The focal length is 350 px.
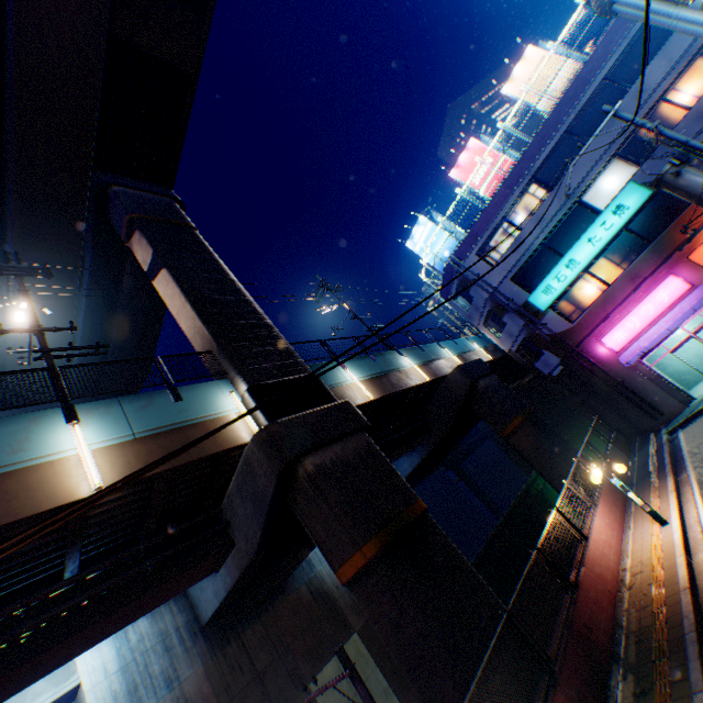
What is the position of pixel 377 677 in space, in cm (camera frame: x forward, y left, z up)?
(1526, -112, -1414)

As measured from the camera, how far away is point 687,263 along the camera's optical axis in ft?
58.3

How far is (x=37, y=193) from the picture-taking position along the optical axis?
15.3 meters

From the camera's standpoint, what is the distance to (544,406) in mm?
47500

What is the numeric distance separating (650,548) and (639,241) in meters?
16.4

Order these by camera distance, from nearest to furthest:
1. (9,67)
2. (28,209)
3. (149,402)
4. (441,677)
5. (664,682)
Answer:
(664,682), (441,677), (149,402), (9,67), (28,209)

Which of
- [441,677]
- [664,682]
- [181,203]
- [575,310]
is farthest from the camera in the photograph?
[575,310]

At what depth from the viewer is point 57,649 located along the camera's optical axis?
8.24 m

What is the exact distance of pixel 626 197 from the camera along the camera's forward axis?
738 inches

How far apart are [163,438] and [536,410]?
49.6 m

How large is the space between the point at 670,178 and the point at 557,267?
10891 mm

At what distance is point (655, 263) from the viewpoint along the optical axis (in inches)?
722

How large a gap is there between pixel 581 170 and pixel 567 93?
451 cm

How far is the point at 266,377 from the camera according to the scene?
39.3 ft

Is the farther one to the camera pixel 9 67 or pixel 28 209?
pixel 28 209

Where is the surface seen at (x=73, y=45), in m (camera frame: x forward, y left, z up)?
(13.09, 10.37, 11.39)

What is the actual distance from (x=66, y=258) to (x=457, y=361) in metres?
22.6

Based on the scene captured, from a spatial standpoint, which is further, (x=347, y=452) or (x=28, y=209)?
(x=28, y=209)

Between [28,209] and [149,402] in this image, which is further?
[28,209]

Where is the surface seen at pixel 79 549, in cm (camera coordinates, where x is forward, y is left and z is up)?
(843, 652, -475)

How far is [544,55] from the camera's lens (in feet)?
72.5

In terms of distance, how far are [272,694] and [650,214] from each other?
28.2m

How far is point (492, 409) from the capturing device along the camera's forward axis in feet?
65.3
